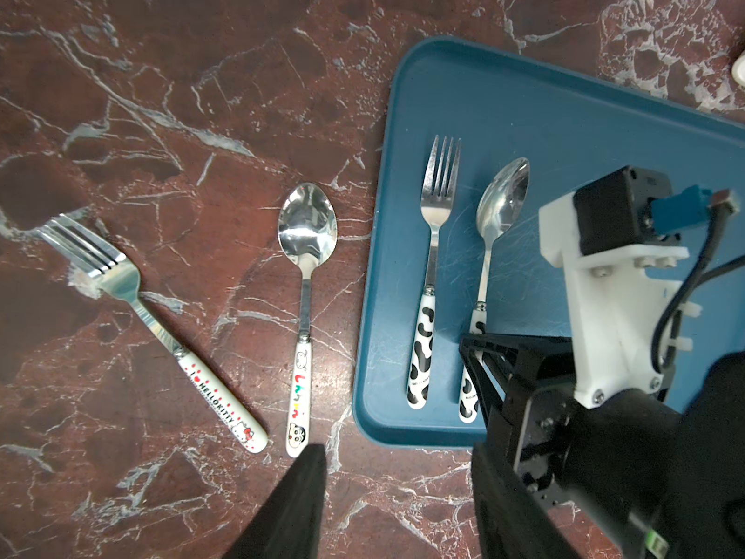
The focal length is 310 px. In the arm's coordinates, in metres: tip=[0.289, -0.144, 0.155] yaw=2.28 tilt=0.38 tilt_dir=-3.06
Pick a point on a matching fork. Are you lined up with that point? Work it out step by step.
Matching fork: pixel (435, 222)
Where the gripper would land: (353, 319)
Error right in the image ≈ 0.057 m
Error up in the image ≈ 0.065 m
Image right, in the arm's axes = (cos(yaw), sin(yaw)) = (cos(2.28), sin(2.28)) = (-0.651, 0.759)
Image up, in the arm's axes = (-sin(yaw), cos(yaw)) = (-0.759, -0.651)
Move = error right × image right + error up × image up = 0.057 × (-0.651, 0.759) + 0.065 × (-0.759, -0.651) = (-0.086, 0.001) m
Goal = tip + move = (0.289, -0.144) + (-0.086, 0.001) = (0.203, -0.143) m
Distance to move = √((-0.086)² + 0.001²) = 0.086 m
Lined up (within 0.02 m)? 0.086 ≥ 0.02, so no
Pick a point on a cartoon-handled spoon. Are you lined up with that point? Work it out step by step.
Cartoon-handled spoon: pixel (306, 271)
Where the gripper would land: (353, 319)
Error right in the image ≈ -0.032 m
Error up in the image ≈ 0.035 m
Image right, in the arm's axes = (cos(yaw), sin(yaw)) = (cos(2.28), sin(2.28)) = (-0.651, 0.759)
Image up, in the arm's axes = (-sin(yaw), cos(yaw)) = (-0.759, -0.651)
Move = error right × image right + error up × image up = -0.032 × (-0.651, 0.759) + 0.035 × (-0.759, -0.651) = (-0.006, -0.047) m
Goal = tip + move = (0.289, -0.144) + (-0.006, -0.047) = (0.283, -0.191) m
Distance to move = √((-0.006)² + (-0.047)²) = 0.047 m
Lined up (within 0.02 m)? 0.047 ≥ 0.02, so no
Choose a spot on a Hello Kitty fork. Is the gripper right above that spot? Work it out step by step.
Hello Kitty fork: pixel (145, 309)
Where the gripper would land: (353, 319)
Error right in the image ≈ -0.130 m
Error up in the image ≈ 0.016 m
Image right, in the arm's axes = (cos(yaw), sin(yaw)) = (cos(2.28), sin(2.28)) = (-0.651, 0.759)
Image up, in the arm's axes = (-sin(yaw), cos(yaw)) = (-0.759, -0.651)
Move = error right × image right + error up × image up = -0.130 × (-0.651, 0.759) + 0.016 × (-0.759, -0.651) = (0.072, -0.109) m
Goal = tip + move = (0.289, -0.144) + (0.072, -0.109) = (0.361, -0.253) m
Distance to move = √(0.072² + (-0.109)²) = 0.131 m
Lined up (within 0.02 m)? 0.131 ≥ 0.02, so no
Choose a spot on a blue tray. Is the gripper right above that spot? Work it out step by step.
Blue tray: pixel (629, 146)
Where the gripper would land: (353, 319)
Error right in the image ≈ 0.216 m
Error up in the image ≈ 0.119 m
Image right, in the arm's axes = (cos(yaw), sin(yaw)) = (cos(2.28), sin(2.28)) = (-0.651, 0.759)
Image up, in the arm's axes = (-sin(yaw), cos(yaw)) = (-0.759, -0.651)
Move = error right × image right + error up × image up = 0.216 × (-0.651, 0.759) + 0.119 × (-0.759, -0.651) = (-0.231, 0.086) m
Goal = tip + move = (0.289, -0.144) + (-0.231, 0.086) = (0.058, -0.058) m
Distance to move = √((-0.231)² + 0.086²) = 0.246 m
Lined up (within 0.02 m)? 0.246 ≥ 0.02, so no
